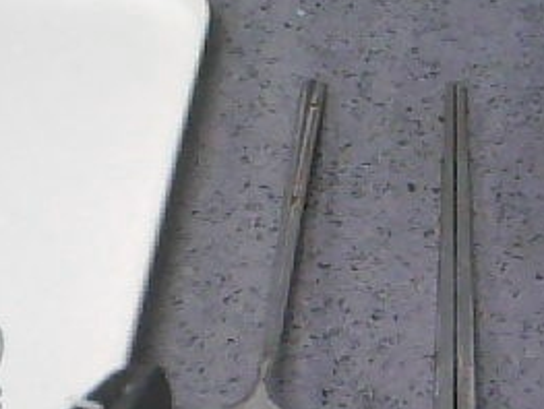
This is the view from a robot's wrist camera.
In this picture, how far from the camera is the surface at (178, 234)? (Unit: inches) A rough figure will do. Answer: 14in
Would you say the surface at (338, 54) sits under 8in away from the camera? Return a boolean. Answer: false
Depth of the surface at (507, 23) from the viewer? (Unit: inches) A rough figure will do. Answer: 16in
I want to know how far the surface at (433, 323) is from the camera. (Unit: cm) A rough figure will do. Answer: 31cm
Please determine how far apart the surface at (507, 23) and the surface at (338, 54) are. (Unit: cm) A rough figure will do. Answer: 7cm
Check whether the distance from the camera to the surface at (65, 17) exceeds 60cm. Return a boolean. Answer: false
